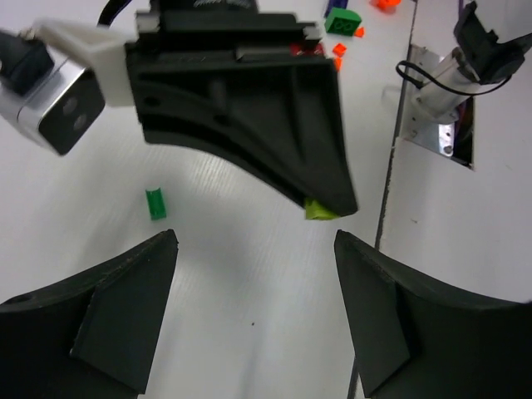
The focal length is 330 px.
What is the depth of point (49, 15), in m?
0.395
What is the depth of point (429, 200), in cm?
44.0
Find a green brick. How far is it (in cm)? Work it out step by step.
Pixel: (342, 21)
Endpoints: (326, 19), (359, 24)
Apparent size = sqrt((359 - 326)**2 + (24 - 19)**2) = 33 px
Actual size ~ 5.4 cm
Distance = focal length * actual size / apparent size = 330 * 5.4 / 33 = 54.0 cm
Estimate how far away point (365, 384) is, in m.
0.107
